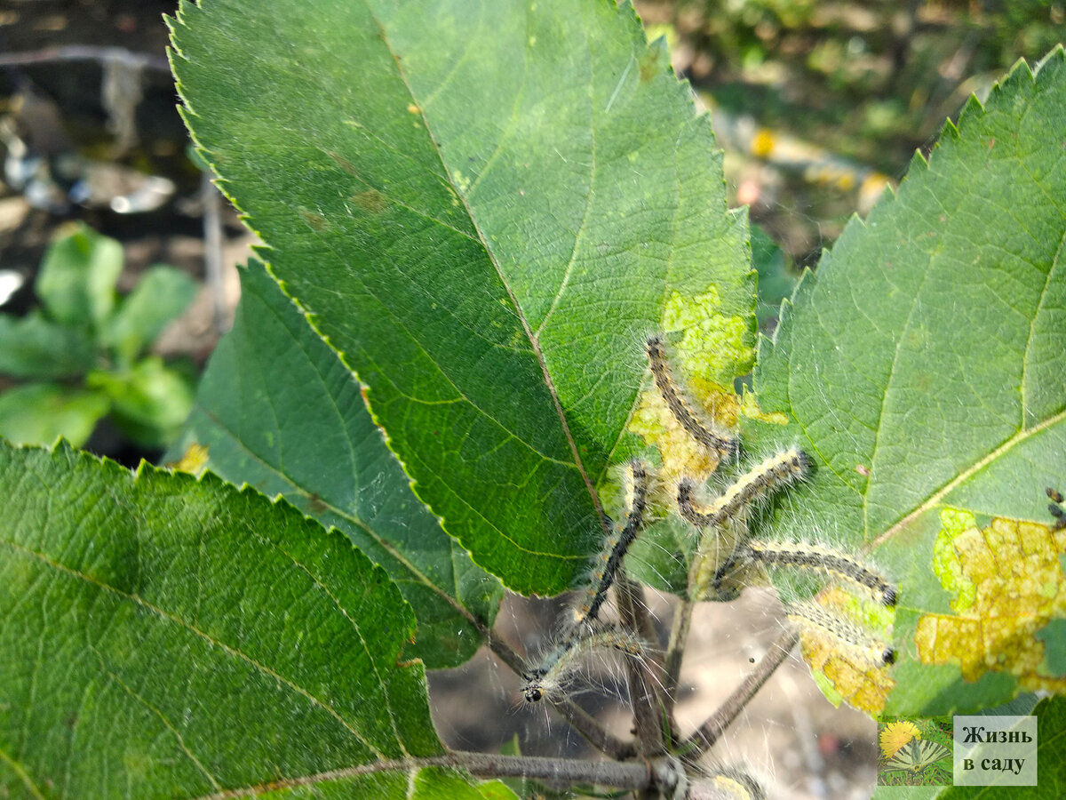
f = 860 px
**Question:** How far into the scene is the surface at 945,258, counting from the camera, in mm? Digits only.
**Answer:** 89

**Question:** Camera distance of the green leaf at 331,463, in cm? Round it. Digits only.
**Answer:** 12

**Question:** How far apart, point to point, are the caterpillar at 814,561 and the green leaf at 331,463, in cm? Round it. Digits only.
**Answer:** 7

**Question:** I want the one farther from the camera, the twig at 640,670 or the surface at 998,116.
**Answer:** twig at 640,670

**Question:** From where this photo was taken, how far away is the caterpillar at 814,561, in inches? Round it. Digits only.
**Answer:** 4

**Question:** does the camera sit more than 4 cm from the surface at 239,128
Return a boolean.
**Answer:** True

